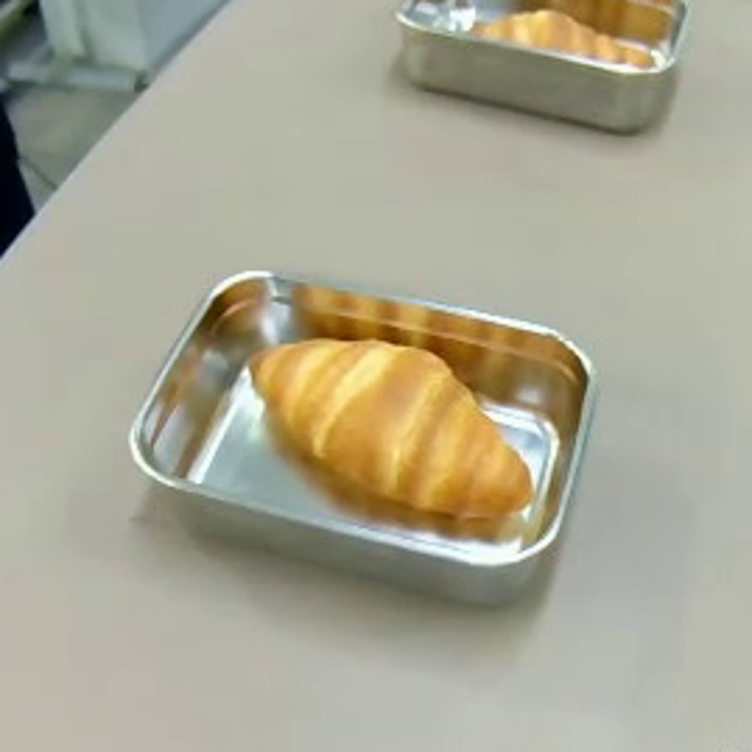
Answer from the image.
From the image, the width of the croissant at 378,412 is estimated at 67 mm.
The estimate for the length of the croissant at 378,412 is 136 mm.
